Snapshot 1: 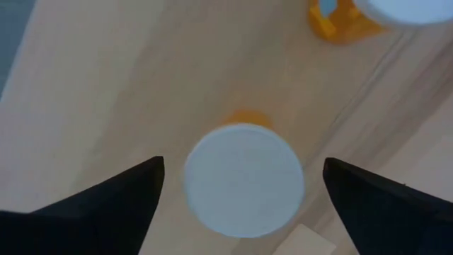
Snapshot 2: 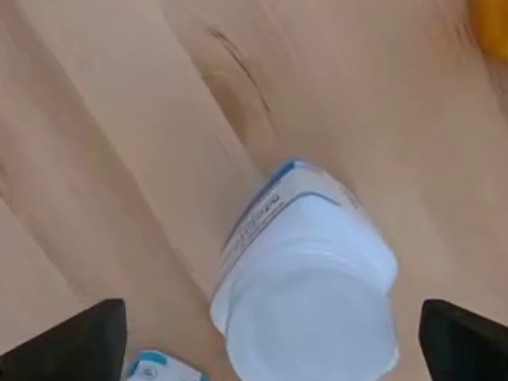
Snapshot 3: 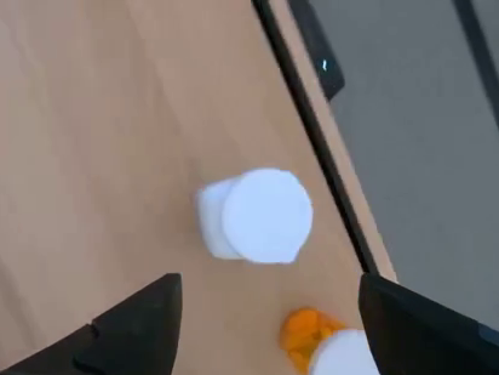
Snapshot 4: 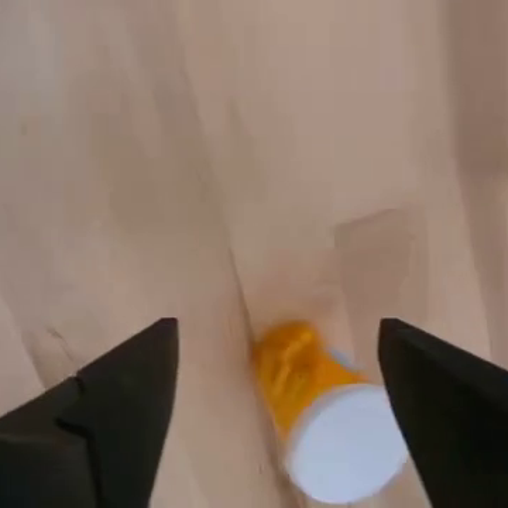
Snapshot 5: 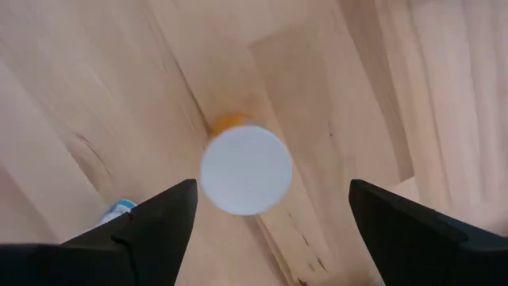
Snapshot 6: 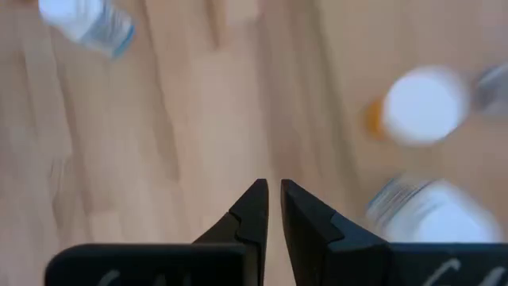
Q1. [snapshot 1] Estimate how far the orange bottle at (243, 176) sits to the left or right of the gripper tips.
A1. 0.2 inches to the left.

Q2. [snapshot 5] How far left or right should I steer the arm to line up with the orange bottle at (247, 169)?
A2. 0.5 inches to the left.

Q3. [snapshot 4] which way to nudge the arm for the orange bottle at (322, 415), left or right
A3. Right.

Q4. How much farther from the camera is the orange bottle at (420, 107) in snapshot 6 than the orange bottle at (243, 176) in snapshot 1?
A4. 3.2 inches.

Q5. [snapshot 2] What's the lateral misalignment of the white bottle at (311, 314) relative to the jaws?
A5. 0.3 inches to the right.

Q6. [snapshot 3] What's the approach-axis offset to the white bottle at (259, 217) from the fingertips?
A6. ~2.1 inches.

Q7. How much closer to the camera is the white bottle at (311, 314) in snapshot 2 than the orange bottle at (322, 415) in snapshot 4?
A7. 1.2 inches.

